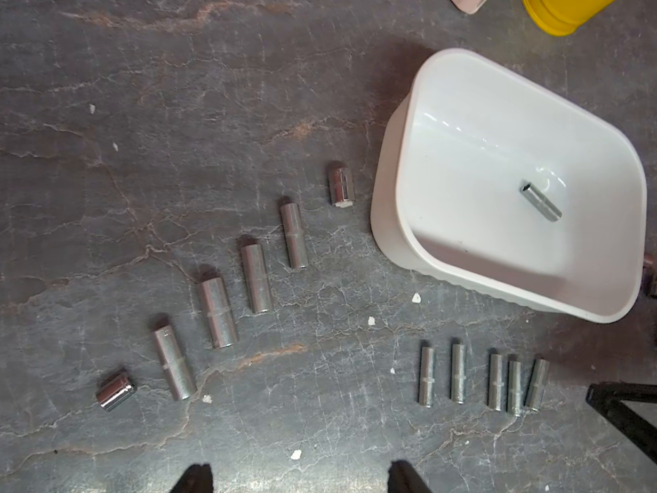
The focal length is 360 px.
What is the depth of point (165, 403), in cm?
25.4
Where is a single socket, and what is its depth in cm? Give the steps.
Position in the image: (540, 202)
Edge pixels: (522, 184), (559, 219)
Size in pixels = sqrt((559 - 522)^2 + (219 - 184)^2) = 51 px
True size ≈ 5.2 cm
Depth = focal length * true size / size in pixels = 360 * 5.2 / 51 = 36.7 cm
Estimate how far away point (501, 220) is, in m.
0.35
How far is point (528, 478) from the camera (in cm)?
33.7
